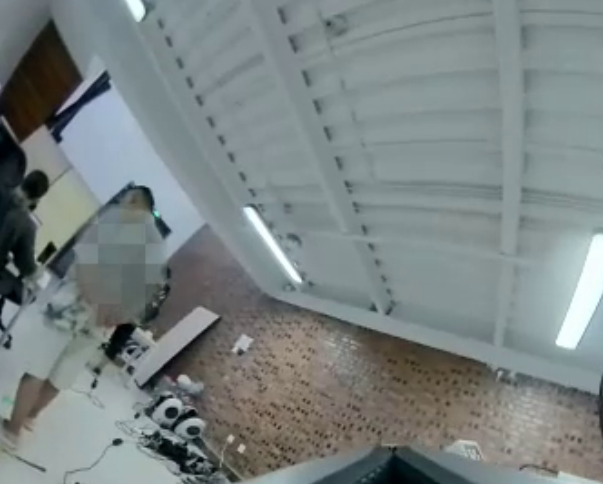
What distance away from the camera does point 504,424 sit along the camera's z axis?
1678 millimetres

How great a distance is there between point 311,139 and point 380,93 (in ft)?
2.281

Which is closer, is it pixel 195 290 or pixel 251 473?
pixel 251 473

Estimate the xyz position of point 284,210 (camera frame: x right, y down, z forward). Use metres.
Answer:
(-0.221, -0.403, 3.657)

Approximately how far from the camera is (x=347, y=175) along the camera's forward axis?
102.21 inches

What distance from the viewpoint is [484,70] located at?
1.304m

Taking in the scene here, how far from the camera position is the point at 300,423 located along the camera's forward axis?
9.163 ft

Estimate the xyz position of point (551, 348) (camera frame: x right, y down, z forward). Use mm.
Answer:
(2561, 1013, 1925)

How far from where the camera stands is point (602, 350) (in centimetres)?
151.4

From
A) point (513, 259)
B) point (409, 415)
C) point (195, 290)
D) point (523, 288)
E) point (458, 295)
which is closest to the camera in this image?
point (513, 259)

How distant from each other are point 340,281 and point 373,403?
1835 millimetres

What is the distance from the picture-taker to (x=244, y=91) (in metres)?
2.727

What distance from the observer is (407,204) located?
2327mm

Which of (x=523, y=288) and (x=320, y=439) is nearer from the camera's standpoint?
(x=523, y=288)

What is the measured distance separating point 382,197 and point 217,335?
380.4cm

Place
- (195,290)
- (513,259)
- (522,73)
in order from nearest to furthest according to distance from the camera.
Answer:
(522,73) → (513,259) → (195,290)

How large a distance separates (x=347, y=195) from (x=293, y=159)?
0.686m

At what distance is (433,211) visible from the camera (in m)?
2.184

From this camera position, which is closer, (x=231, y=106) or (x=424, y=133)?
(x=424, y=133)

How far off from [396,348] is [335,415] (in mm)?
1092

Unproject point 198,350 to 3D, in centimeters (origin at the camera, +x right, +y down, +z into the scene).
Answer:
(-188.7, 180.4, 471.2)

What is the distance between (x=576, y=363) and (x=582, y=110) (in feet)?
8.142

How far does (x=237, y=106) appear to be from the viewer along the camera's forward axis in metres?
2.928
